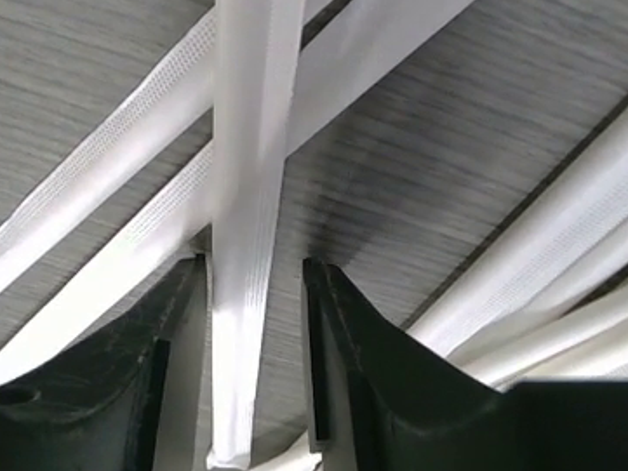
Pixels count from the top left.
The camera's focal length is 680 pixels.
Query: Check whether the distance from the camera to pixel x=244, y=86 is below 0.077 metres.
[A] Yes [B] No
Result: B
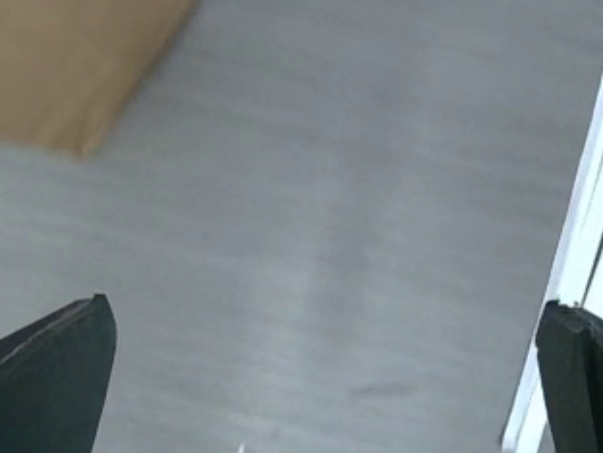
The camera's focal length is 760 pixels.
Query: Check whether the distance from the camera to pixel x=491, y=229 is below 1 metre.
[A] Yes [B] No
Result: A
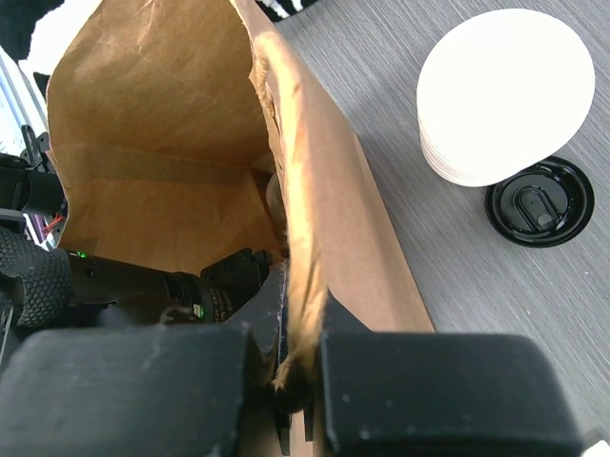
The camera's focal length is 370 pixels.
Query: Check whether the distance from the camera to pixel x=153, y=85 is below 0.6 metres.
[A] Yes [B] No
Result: A
